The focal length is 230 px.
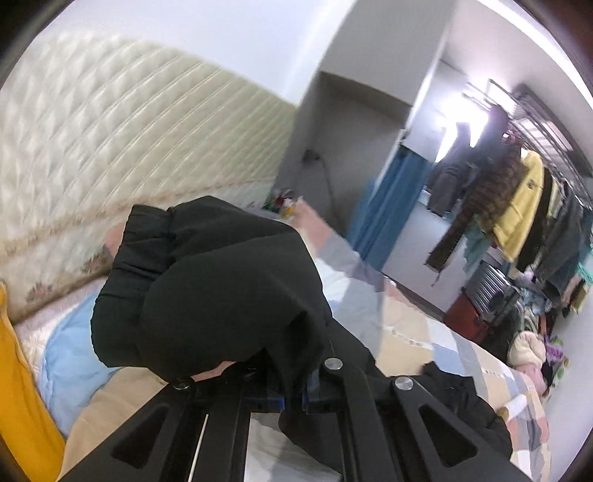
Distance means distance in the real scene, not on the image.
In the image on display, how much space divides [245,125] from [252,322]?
67.3 centimetres

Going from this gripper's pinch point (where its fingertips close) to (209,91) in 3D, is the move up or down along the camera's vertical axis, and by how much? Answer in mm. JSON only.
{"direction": "up", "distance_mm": 429}

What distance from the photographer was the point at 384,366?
50.6cm

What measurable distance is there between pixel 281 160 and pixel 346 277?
56.4 cm

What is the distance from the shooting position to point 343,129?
3.778ft

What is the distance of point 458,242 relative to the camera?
3.799 ft

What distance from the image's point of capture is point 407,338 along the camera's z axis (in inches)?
25.03

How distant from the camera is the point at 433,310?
2110 mm

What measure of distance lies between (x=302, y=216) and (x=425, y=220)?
5.438 ft

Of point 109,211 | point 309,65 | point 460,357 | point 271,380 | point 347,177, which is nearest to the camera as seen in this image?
point 271,380

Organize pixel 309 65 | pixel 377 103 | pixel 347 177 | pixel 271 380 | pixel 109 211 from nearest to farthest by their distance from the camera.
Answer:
pixel 271 380 → pixel 109 211 → pixel 309 65 → pixel 377 103 → pixel 347 177

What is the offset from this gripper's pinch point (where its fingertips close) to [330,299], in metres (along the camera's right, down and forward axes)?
(0.109, 0.084, 0.527)

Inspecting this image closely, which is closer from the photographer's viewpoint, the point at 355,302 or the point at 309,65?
the point at 355,302

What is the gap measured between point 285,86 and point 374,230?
1.498 m

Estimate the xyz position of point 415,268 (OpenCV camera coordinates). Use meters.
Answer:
(1.239, 0.101, 2.079)

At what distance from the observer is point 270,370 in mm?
81

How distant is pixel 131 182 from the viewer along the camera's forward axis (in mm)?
364

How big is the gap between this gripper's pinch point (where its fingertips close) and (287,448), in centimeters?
28.2

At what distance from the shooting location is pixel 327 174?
1.273 meters

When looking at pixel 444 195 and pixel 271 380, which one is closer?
pixel 271 380

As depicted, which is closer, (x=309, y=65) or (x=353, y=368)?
(x=353, y=368)

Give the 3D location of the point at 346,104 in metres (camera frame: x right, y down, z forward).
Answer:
(0.309, -0.895, 1.077)

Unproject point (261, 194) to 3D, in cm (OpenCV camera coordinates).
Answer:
(-13.4, -27.4, 93.7)

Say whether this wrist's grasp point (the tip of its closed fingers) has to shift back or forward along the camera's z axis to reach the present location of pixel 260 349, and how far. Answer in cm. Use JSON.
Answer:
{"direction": "back", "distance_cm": 4.7}

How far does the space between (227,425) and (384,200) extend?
2.065 meters

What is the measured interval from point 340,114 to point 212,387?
140.8 centimetres

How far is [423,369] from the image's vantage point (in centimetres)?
53.2
